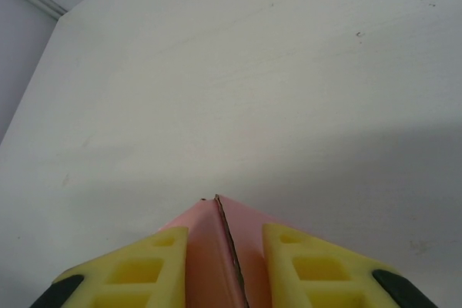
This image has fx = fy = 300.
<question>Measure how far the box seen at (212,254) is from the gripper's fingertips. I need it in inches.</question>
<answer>0.4</answer>
